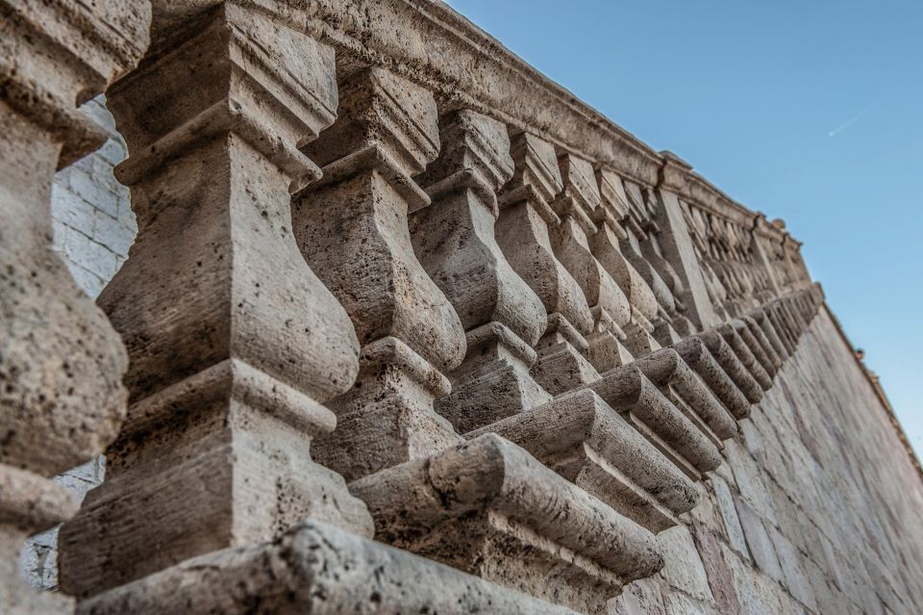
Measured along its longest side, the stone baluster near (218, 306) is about 0.70 meters.
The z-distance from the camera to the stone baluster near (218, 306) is 1.64 meters.
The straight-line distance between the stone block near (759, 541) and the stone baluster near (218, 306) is 2.13 meters.
